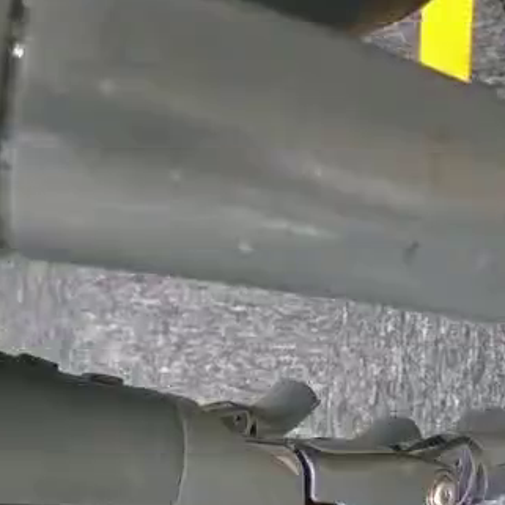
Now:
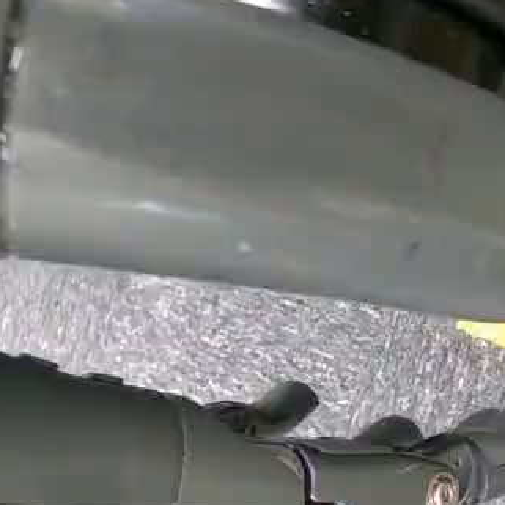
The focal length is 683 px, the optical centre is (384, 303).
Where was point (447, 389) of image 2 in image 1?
[413, 341]
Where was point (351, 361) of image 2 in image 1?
[313, 344]
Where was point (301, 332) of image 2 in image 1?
[257, 333]
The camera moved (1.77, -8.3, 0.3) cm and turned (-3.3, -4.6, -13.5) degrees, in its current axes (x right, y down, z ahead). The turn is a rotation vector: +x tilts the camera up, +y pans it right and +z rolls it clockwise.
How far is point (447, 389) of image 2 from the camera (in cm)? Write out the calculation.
Same point in image 1: (413, 341)
Lens distortion: small
With the camera's turn undone = (413, 341) rotated by (3.3, 4.6, 13.5) degrees = (463, 314)
Shift in y = 314 − 389 = -75 px
Pixels from centre = 314 − 303 = 11 px
Depth = (focal length × move down − pixels from centre × move ahead) / shift = (683 × (-8.3) − 11 × 0.3) / (-75) = (-5668.9 − 3.3) / (-75) = -5672.2 / (-75) = 75.6 cm
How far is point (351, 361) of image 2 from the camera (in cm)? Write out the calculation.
Same point in image 1: (313, 344)
Lens distortion: small
With the camera's turn undone = (313, 344) rotated by (3.3, 4.6, 13.5) degrees = (365, 294)
Shift in y = 294 − 361 = -67 px
Pixels from centre = 294 − 303 = -9 px
Depth = (focal length × move down − pixels from centre × move ahead) / shift = (683 × (-8.3) − (-9) × 0.3) / (-67) = (-5668.9 − (-2.7)) / (-67) = -5666.2 / (-67) = 84.6 cm
